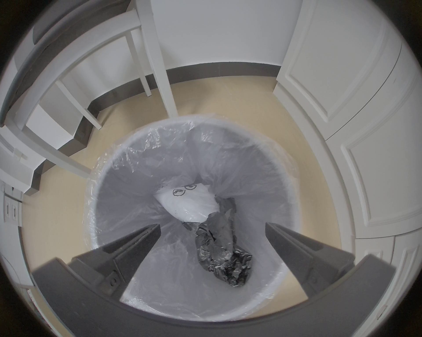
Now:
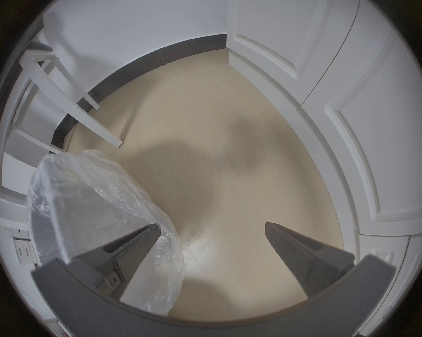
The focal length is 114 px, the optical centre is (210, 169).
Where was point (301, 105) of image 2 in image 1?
[325, 141]
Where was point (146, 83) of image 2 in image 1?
[203, 88]
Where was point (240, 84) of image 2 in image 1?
[281, 113]
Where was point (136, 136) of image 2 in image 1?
hidden
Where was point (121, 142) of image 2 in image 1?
hidden
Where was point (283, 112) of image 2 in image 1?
[310, 142]
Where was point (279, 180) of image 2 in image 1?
[303, 190]
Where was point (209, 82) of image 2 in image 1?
[259, 105]
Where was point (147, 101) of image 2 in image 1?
[207, 104]
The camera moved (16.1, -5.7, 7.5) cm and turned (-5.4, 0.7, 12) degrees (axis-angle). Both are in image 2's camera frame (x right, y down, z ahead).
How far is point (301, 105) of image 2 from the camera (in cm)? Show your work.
Same point in image 1: (325, 141)
Lens distortion: too large to triangulate
Depth by eye ≈ 22.4 cm
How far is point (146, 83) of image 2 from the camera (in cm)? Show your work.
Same point in image 1: (203, 88)
Lens distortion: too large to triangulate
Depth by eye ≈ 40.6 cm
